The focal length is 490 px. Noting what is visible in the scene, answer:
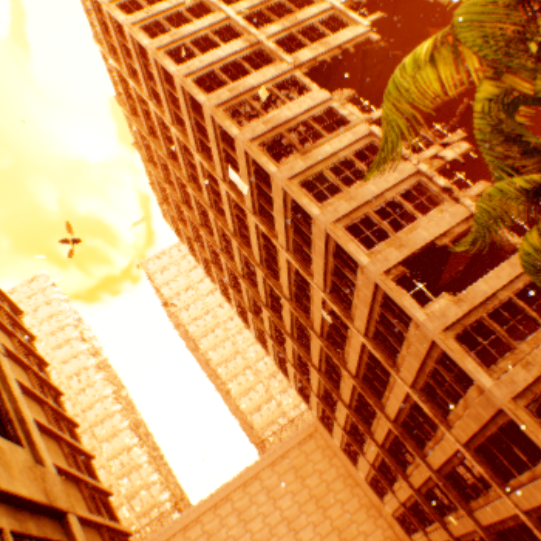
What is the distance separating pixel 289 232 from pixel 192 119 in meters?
9.08

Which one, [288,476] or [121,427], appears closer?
[288,476]

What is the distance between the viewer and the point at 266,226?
85.9 ft

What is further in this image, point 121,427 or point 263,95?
point 121,427

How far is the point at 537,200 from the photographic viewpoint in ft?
21.8

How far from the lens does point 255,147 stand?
22.4 m

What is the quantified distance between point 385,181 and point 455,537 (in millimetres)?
19693

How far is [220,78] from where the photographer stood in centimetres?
2570

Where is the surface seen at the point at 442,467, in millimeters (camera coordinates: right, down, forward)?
(8098, 9256, 22713)

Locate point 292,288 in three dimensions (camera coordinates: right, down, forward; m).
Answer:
(1.29, 1.04, 27.97)

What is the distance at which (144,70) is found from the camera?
100ft

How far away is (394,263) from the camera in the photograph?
18.5 meters

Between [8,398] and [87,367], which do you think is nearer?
[8,398]

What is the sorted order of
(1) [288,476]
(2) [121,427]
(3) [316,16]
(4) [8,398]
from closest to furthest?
(4) [8,398] → (3) [316,16] → (1) [288,476] → (2) [121,427]

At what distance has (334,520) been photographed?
53765 millimetres

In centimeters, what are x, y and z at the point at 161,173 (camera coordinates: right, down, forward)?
(-908, -803, 4190)

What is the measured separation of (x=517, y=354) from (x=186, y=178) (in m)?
25.5

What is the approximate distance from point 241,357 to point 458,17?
71.4 metres

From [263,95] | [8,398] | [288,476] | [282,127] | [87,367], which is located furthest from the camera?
[87,367]

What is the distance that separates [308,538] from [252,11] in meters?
50.5

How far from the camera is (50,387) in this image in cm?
3672

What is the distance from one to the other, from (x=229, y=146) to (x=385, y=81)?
12.2 m

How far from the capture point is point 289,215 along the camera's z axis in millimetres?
22704
